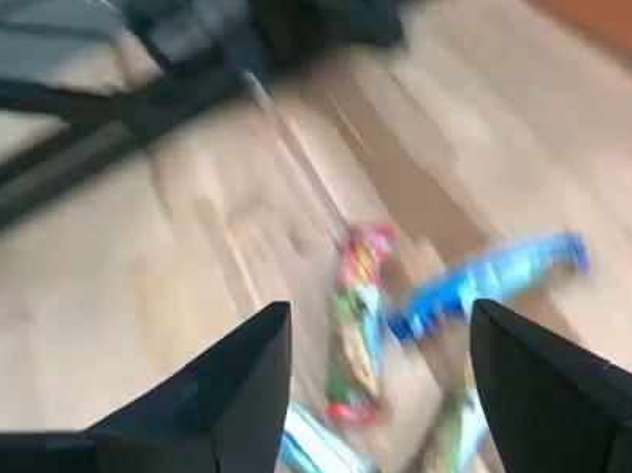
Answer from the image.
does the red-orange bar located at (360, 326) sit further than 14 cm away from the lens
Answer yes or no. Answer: yes
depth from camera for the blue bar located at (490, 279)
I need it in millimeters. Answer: 311
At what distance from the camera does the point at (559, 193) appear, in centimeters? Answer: 34.6
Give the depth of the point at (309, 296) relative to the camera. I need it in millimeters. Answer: 366
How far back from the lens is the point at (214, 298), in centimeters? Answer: 38.9
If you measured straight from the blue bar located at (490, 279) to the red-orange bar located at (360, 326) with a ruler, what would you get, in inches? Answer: 3.3
